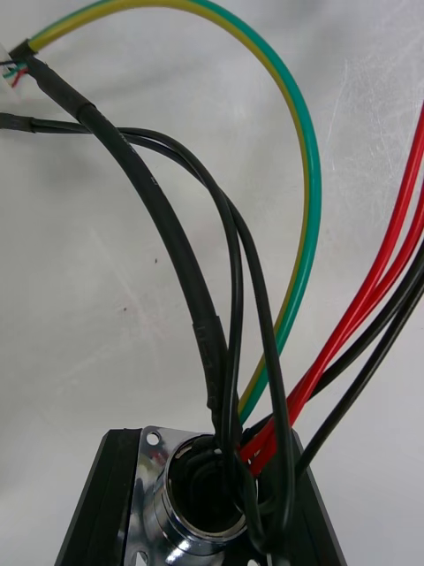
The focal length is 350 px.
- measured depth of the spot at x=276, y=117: 12.5 cm
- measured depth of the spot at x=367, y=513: 18.2 cm
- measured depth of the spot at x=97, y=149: 13.8 cm
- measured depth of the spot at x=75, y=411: 18.7 cm
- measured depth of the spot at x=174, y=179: 13.8 cm
